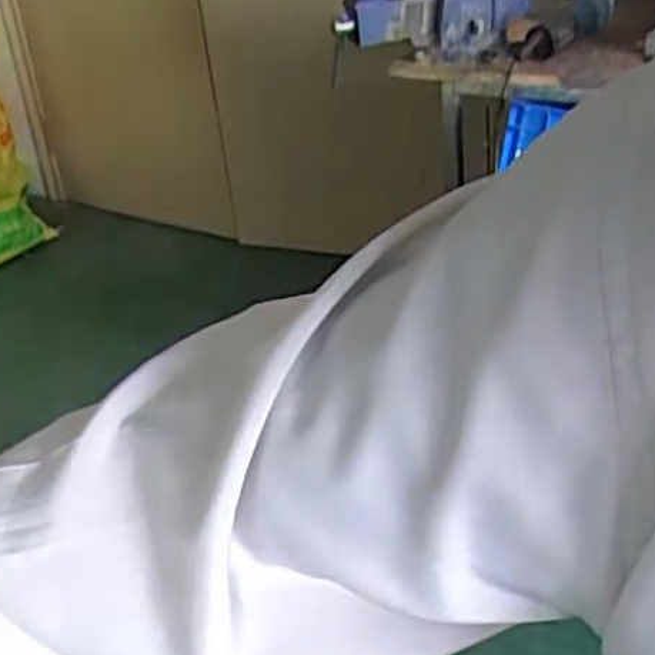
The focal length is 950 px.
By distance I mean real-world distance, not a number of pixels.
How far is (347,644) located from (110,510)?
9.6 cm

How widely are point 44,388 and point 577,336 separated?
1.98m

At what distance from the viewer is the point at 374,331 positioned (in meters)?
0.27

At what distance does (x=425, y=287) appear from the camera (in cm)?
26.4

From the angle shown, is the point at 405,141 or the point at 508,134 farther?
the point at 405,141

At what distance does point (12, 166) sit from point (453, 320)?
8.428 ft

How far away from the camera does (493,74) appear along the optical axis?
1245 mm

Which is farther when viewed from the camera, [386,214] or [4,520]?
[386,214]

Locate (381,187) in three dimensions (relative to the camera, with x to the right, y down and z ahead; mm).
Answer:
(83, -213, 1440)

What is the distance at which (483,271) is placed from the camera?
0.25 m

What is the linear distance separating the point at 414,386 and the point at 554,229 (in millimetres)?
58

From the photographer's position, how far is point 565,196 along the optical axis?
231 mm

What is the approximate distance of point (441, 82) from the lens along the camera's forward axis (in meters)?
1.28

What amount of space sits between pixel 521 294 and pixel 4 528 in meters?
0.21

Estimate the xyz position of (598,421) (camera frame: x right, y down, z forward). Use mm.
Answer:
(68, 23, 234)

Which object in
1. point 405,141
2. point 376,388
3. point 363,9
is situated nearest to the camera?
point 376,388

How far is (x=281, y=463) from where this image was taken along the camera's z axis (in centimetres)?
29.3

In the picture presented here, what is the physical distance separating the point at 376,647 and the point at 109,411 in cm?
12.7

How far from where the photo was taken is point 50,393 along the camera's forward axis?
2085 mm

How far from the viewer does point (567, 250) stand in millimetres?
227

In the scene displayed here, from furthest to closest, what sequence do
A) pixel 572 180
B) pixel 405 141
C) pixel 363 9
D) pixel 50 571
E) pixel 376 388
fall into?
pixel 405 141
pixel 363 9
pixel 50 571
pixel 376 388
pixel 572 180

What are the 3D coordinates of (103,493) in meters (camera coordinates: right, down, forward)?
(-0.078, 0.058, 0.335)

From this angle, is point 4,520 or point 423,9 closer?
point 4,520
